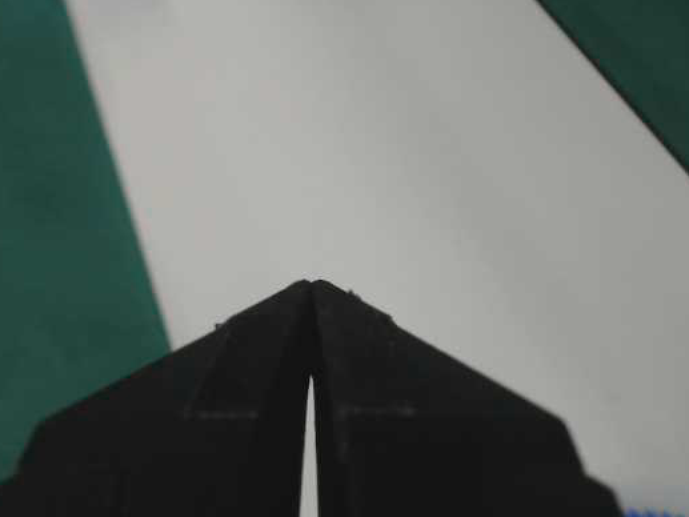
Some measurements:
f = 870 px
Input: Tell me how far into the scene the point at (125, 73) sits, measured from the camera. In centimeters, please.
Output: ~44.3 cm
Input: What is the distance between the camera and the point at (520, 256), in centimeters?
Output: ~34.1 cm
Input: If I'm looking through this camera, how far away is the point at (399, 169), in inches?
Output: ~14.8 in
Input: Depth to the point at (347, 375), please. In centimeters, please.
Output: ~9.9 cm
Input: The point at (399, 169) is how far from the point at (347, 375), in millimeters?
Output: ~283 mm
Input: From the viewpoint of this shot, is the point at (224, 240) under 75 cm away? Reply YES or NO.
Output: YES
